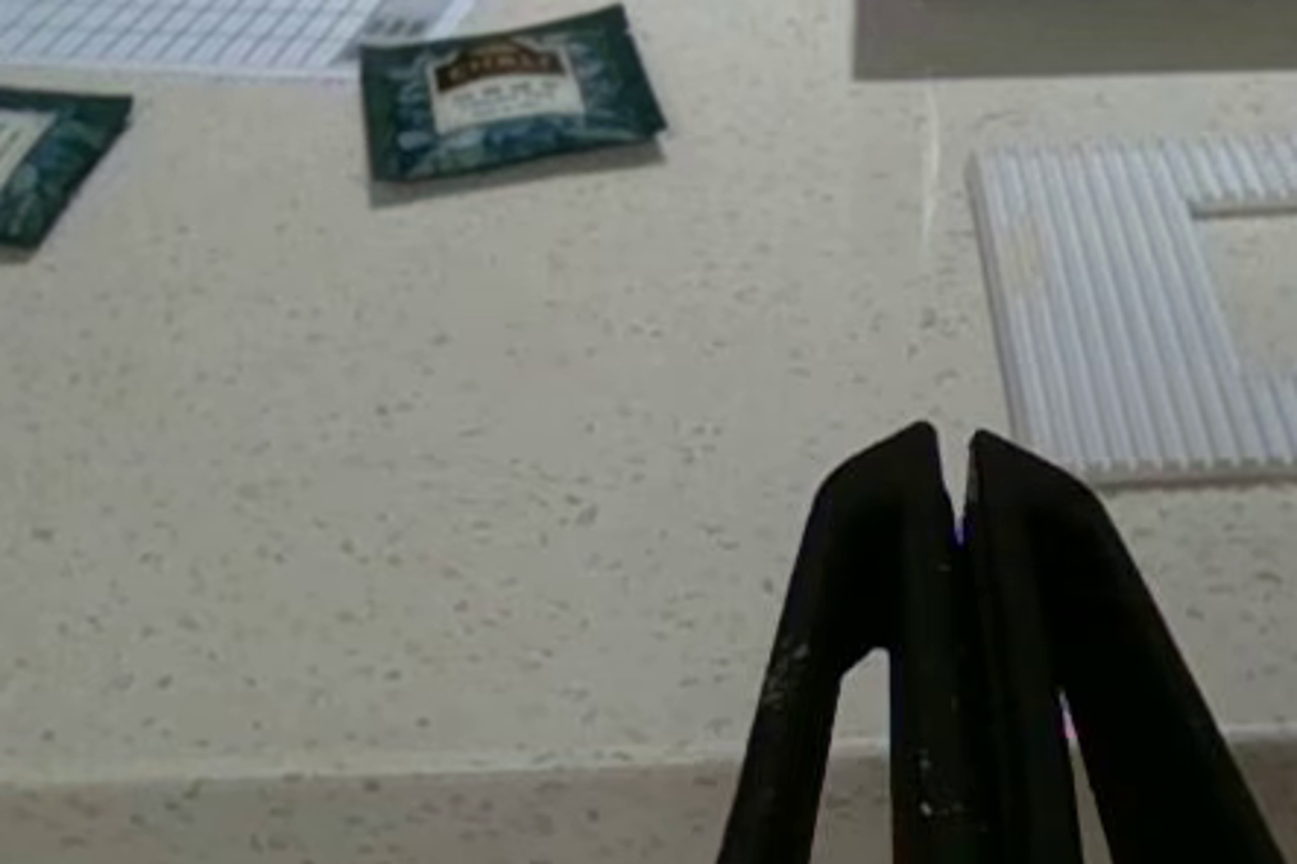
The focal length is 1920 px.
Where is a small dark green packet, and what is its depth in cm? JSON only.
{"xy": [519, 95], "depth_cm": 48.1}
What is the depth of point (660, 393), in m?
0.39
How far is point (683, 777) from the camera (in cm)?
30.6
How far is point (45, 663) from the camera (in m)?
0.33
